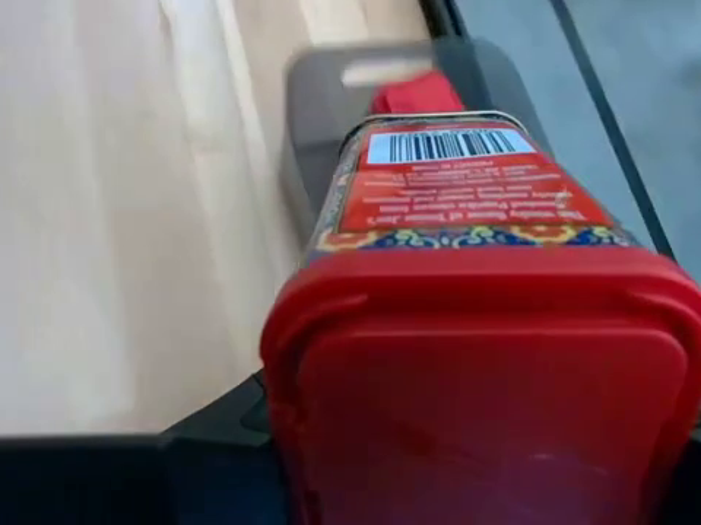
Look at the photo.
Find the distance between pixel (665, 44) and the camera. Give it in centimeters.
=> 187.7
Find the distance between pixel (256, 152) and the camera. Give it in centimeters.
=> 30.3
Find the distance between pixel (643, 155) and the camera. Give it in centimeters.
=> 164.2
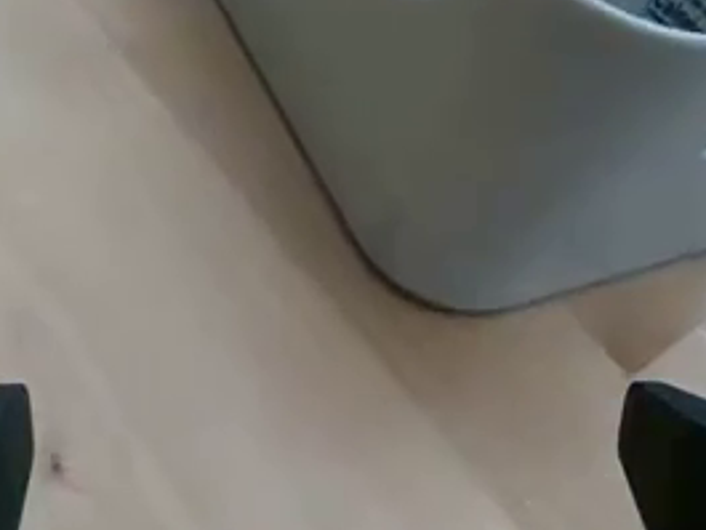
Find the distance between pixel (310, 6) and the camera. Give it in centimeters.
=> 17.6
Find the distance between pixel (139, 464) and the camera. Give it in centimeters.
=> 14.6
Find the distance between pixel (566, 376) and the camera. Give it in centimeters.
=> 18.3
